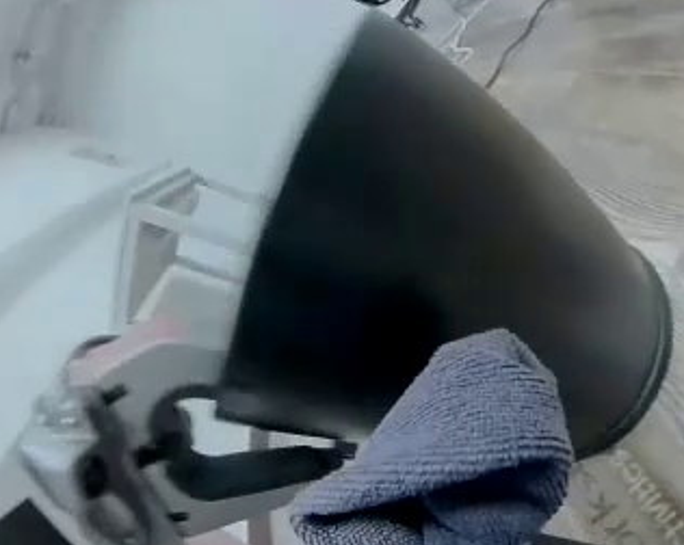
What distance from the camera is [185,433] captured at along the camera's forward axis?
153mm

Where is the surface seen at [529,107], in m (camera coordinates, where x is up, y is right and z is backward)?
(0.273, 0.260, -0.450)

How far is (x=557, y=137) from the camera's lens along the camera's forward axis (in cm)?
36.3

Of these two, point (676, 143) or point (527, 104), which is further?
point (527, 104)

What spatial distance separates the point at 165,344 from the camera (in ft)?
0.465

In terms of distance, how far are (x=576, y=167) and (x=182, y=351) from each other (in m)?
0.395

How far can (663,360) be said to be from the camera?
14.6 centimetres

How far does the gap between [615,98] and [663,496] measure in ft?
1.383

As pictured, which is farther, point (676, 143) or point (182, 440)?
point (676, 143)

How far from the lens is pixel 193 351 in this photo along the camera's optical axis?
14.5 centimetres

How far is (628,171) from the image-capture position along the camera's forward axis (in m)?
0.244

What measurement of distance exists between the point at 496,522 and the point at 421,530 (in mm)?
21

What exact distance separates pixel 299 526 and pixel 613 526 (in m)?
0.232

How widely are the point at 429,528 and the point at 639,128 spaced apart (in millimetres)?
398

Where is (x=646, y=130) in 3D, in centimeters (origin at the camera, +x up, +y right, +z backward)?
(16.9, 27.8, -24.0)

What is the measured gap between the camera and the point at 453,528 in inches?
2.33

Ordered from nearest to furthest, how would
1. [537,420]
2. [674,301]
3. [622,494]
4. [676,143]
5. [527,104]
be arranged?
1. [537,420]
2. [622,494]
3. [674,301]
4. [676,143]
5. [527,104]

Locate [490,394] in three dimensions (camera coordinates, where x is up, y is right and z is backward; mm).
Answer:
(-27, 33, -65)

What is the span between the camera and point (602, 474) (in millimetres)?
155

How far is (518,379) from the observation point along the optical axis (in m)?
0.066

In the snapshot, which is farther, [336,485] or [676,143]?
[676,143]

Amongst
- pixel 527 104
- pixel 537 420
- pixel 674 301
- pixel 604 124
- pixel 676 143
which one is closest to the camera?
pixel 537 420

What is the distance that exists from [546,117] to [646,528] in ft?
1.638
